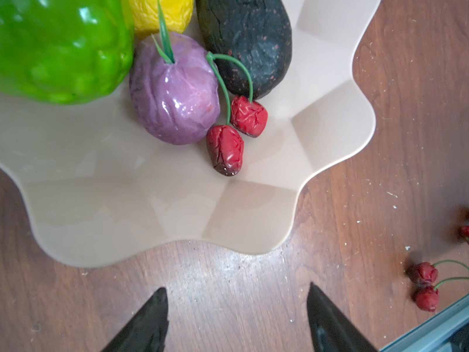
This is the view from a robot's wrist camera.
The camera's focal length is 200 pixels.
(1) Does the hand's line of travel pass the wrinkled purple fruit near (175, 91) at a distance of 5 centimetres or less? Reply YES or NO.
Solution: NO
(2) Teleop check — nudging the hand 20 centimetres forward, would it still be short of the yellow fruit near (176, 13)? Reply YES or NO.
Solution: NO
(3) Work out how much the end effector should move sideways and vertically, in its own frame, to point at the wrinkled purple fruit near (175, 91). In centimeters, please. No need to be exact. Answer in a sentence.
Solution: The gripper should go 3 centimetres to the left and 8 centimetres up.
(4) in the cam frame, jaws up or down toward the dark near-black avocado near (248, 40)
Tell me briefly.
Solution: Up, as the camera sees it.
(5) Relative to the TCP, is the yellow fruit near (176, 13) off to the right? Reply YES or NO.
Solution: NO
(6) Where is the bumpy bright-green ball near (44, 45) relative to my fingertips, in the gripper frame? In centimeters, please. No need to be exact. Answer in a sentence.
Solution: It's 7 centimetres to the left, 10 centimetres up and 2 centimetres forward.
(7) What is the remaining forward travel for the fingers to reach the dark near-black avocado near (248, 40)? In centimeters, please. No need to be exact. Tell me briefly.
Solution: Still 8 centimetres.
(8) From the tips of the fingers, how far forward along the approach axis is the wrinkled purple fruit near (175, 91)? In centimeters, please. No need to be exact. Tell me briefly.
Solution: 6 centimetres in the pointing direction.
